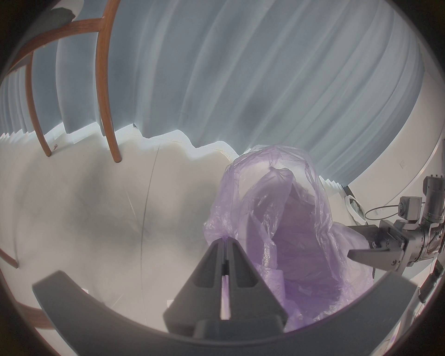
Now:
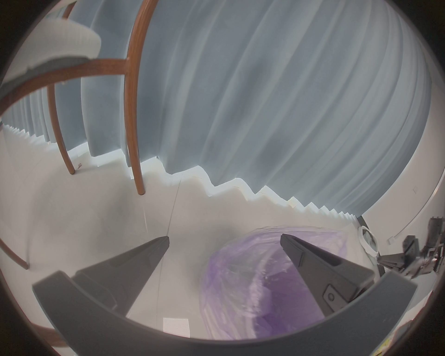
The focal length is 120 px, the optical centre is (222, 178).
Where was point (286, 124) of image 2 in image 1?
[267, 79]
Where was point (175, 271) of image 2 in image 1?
[158, 237]
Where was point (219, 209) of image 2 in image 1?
[202, 171]
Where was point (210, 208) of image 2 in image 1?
[192, 171]
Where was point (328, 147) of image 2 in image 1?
[312, 106]
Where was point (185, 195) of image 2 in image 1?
[164, 159]
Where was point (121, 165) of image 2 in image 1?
[97, 137]
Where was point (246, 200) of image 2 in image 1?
[230, 163]
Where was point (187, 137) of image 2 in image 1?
[162, 94]
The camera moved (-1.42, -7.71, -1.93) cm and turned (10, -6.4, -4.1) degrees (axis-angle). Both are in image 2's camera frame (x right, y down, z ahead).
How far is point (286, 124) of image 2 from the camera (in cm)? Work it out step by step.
In image 1: (267, 79)
Lens distortion: too large to triangulate
Depth ≈ 38.5 cm
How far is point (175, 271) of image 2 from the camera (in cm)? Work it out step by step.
In image 1: (158, 237)
Lens distortion: too large to triangulate
Depth ≈ 27.2 cm
